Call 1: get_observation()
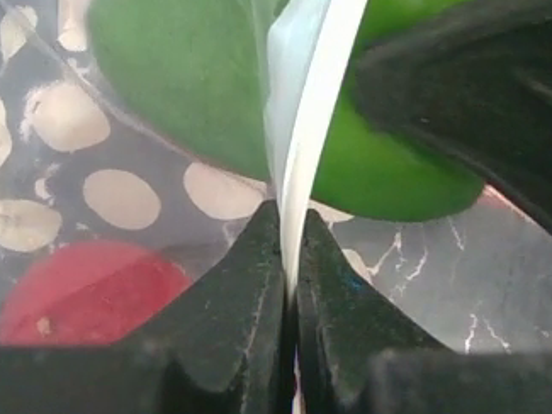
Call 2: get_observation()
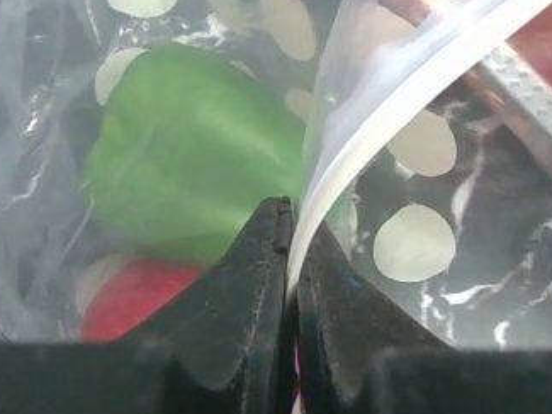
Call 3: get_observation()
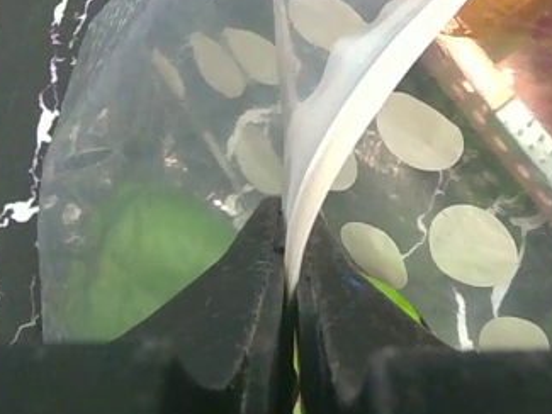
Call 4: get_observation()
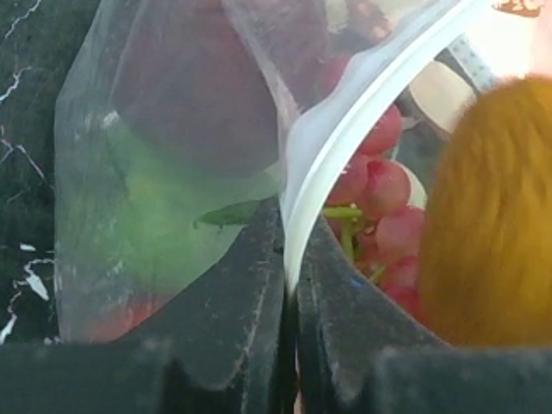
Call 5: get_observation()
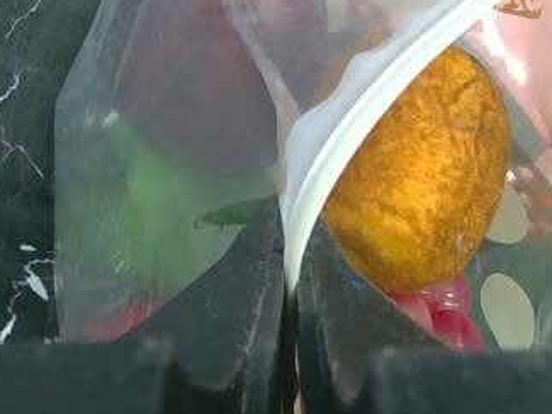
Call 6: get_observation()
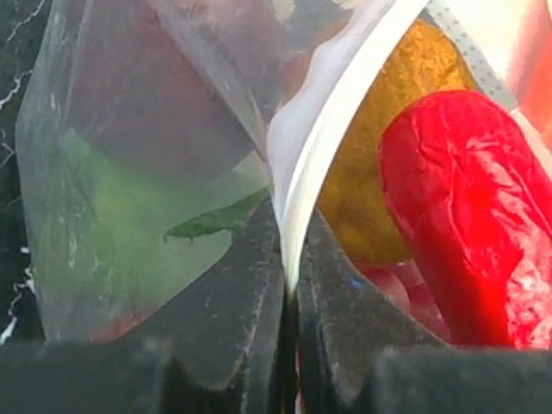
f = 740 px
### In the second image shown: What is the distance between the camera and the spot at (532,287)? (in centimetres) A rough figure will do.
31 cm

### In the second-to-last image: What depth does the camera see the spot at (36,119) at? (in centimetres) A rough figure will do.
32 cm

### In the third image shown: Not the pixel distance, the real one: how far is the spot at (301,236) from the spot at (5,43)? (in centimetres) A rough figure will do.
27 cm

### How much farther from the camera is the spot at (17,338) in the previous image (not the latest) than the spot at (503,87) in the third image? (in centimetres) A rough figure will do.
6 cm

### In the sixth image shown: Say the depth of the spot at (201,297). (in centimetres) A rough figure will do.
10 cm

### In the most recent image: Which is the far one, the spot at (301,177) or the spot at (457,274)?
The spot at (457,274)

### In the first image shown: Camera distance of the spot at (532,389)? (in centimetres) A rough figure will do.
3 cm

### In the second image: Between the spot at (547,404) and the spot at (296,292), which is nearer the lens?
The spot at (547,404)

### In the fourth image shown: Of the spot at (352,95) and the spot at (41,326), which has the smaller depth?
The spot at (352,95)

